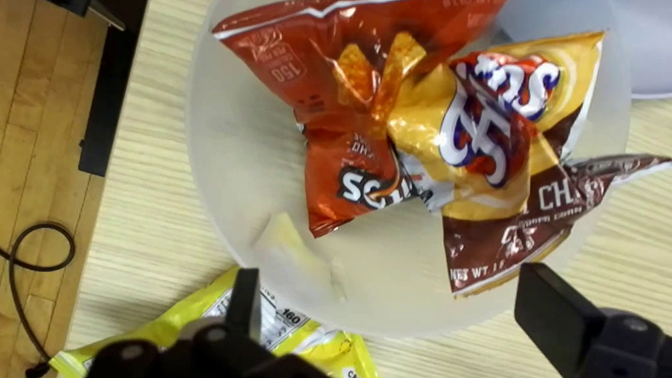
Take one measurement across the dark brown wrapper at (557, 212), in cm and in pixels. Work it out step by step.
True size ~ 2.7 cm
Opposite edges: (539, 172), (567, 234)
Size in the image = sqrt((567 - 539)**2 + (234 - 172)**2) = 68 px
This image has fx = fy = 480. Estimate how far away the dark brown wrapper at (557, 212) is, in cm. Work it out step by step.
Distance = focal length * true size / size in the image = 480 * 2.7 / 68 = 19.1 cm
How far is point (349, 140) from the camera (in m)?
0.237
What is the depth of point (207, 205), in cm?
21.1
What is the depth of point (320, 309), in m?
0.230
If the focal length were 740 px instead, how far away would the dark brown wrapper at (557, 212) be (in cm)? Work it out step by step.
Distance = focal length * true size / size in the image = 740 * 2.7 / 68 = 29.4 cm
